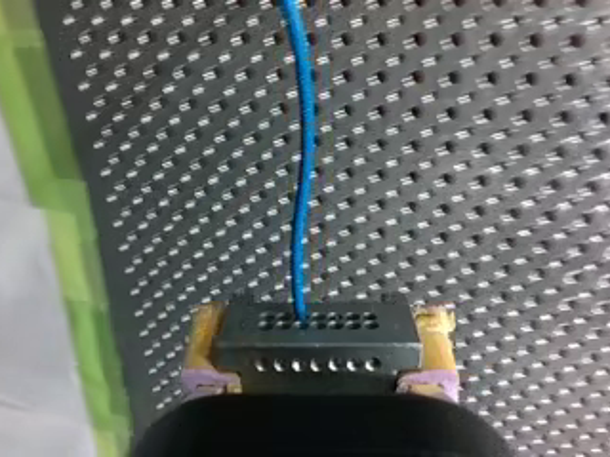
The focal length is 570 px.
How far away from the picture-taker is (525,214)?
1.124ft

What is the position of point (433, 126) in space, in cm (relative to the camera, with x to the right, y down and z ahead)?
(7.5, -5.9, 33.5)

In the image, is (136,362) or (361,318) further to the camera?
(136,362)

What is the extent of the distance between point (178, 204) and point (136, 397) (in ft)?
0.67

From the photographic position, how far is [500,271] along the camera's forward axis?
0.37 meters

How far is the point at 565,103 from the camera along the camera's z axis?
1.017 feet

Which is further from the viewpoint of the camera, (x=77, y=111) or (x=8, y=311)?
(x=8, y=311)

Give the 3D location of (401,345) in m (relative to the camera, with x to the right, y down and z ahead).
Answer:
(0.019, 0.023, 0.110)

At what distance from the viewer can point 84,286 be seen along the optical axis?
0.46m

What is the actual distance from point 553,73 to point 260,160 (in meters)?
0.18

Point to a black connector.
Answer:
(317,349)

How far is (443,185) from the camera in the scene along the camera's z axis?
1.141 ft

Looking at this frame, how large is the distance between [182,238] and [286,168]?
0.10m

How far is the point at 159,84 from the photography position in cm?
36.4

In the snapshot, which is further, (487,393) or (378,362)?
(487,393)

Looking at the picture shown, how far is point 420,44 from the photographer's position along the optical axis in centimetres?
31.6

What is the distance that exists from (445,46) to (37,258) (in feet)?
1.14

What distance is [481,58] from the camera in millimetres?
310
